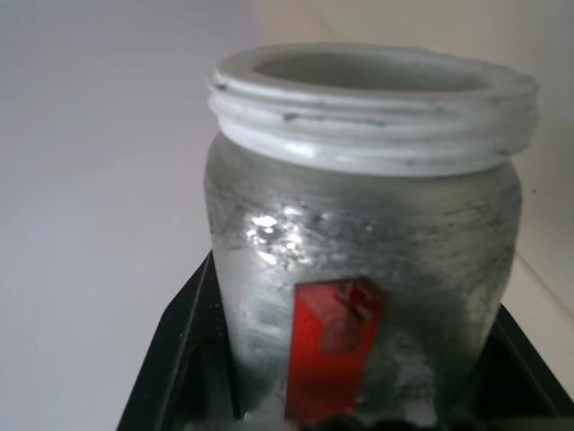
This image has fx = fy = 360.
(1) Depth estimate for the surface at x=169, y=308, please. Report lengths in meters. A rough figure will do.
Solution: 0.07
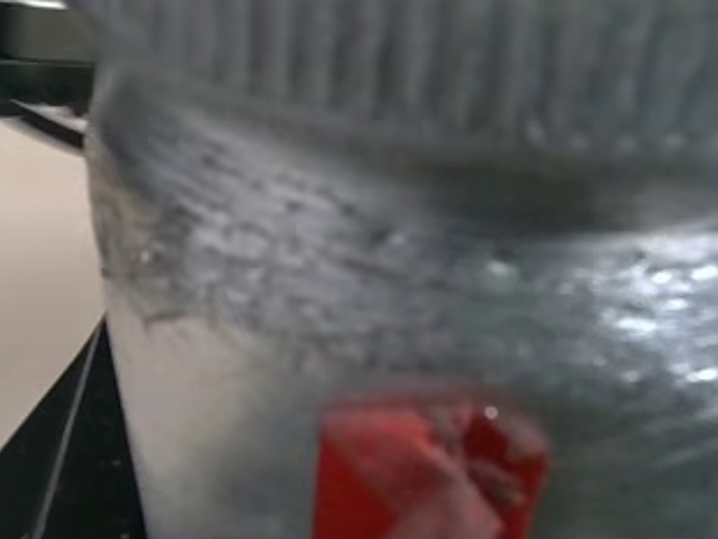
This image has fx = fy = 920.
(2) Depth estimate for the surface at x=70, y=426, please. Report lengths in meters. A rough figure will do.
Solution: 0.07
